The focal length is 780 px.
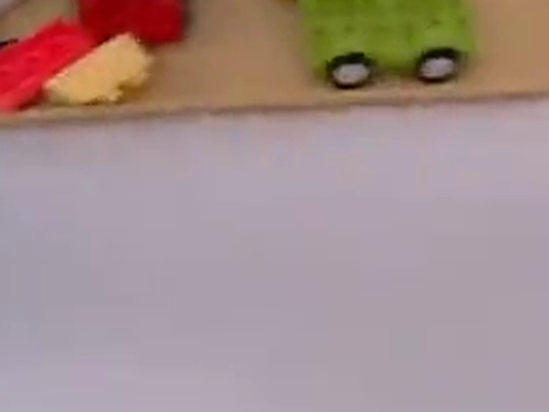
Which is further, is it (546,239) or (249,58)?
(249,58)

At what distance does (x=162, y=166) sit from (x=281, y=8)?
12.3 cm

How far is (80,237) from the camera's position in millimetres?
409

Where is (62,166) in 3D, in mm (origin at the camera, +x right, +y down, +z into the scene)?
(-110, -20, 429)

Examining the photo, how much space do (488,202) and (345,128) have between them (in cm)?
8.8

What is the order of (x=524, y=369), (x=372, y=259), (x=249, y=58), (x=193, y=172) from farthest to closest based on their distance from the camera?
(x=249, y=58)
(x=193, y=172)
(x=372, y=259)
(x=524, y=369)

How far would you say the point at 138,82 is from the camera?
43.1 centimetres

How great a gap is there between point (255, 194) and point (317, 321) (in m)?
0.078

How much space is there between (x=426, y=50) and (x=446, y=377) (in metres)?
0.176

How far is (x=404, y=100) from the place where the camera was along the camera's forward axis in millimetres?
436

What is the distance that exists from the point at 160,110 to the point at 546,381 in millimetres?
247

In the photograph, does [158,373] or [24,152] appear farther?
[24,152]

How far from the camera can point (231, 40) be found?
1.516 feet

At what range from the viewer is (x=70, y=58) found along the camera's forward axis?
0.439 metres

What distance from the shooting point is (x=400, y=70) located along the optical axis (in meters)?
0.439

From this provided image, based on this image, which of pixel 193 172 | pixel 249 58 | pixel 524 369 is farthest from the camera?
pixel 249 58

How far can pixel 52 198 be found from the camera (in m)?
0.421

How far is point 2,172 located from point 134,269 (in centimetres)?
9.3

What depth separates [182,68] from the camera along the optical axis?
17.88 inches

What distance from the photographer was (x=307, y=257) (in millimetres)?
397

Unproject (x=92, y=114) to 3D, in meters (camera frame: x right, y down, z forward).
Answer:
(-0.096, -0.048, 0.435)

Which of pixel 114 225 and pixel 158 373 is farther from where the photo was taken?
pixel 114 225

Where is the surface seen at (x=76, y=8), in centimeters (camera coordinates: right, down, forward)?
(-10.8, -10.8, 45.6)
